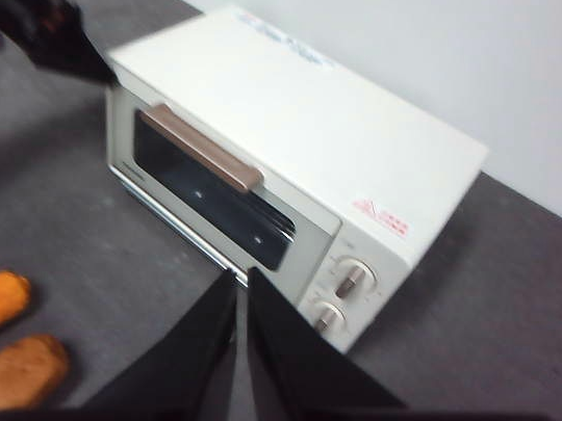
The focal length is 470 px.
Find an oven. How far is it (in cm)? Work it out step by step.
Pixel: (313, 119)
Opposite edges: (119, 45), (423, 256)
Apparent size = sqrt((423 - 119)^2 + (256 - 45)^2) = 370 px
Real size: about 35.1 cm
Distance = focal length * real size / apparent size = 470 * 35.1 / 370 = 44.6 cm
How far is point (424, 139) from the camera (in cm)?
47.2
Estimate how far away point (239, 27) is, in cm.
56.0
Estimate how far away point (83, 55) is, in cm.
45.9
